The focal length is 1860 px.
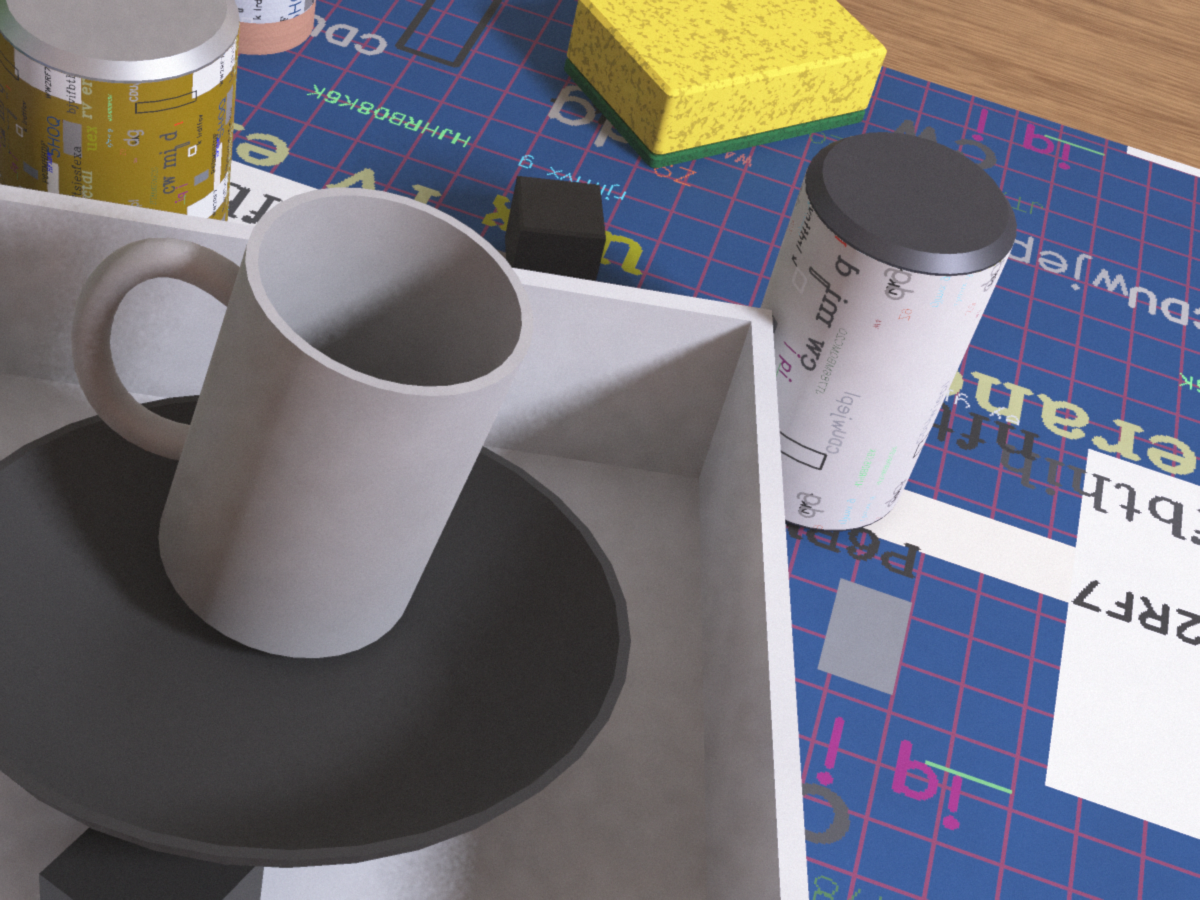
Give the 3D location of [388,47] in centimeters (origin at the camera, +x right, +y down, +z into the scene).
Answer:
(-8.8, -16.7, 77.1)

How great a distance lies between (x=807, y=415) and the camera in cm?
58.6

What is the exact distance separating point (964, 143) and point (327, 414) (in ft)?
1.474

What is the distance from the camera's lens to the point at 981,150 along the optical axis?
802 mm

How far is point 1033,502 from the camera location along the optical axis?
0.654 meters

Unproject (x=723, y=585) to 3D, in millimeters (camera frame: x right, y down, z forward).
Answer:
(37, 41, 556)

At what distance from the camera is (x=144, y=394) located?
60.4 centimetres

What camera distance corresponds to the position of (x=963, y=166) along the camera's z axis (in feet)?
1.878

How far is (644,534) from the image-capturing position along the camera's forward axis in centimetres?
60.3

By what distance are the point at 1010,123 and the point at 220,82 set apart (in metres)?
0.389

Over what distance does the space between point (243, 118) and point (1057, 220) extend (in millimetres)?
336

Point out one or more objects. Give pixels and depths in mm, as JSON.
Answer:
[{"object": "can", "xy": [876, 315], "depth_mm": 552}, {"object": "block", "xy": [556, 228], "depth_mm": 659}]

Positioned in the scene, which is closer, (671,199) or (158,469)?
(158,469)

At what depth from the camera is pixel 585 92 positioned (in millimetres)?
772

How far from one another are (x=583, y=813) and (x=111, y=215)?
0.737ft

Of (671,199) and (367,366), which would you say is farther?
(671,199)

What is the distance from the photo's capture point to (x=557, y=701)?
0.483 metres

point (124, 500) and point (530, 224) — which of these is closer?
point (124, 500)
